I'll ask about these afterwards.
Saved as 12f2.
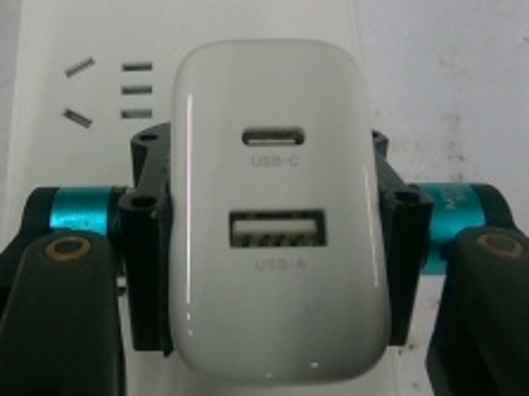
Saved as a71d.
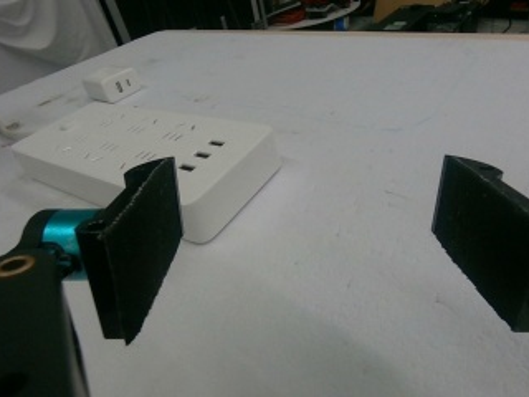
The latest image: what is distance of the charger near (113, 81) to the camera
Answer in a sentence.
Along the camera's viewing axis, the charger near (113, 81) is 16.5 in out.

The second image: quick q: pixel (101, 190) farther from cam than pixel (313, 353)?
Yep

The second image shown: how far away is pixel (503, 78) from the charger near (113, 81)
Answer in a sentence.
The vector from the charger near (113, 81) to pixel (503, 78) has a length of 15.5 in.

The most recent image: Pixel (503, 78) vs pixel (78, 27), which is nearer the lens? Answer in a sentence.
Of pixel (78, 27) and pixel (503, 78), the one nearer the lens is pixel (503, 78).

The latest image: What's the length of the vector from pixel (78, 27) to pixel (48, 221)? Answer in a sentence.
Between pixel (78, 27) and pixel (48, 221), the distance is 71.6 in.

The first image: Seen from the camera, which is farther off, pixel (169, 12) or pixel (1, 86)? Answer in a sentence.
Between pixel (1, 86) and pixel (169, 12), the one that lies farther from the camera is pixel (1, 86).

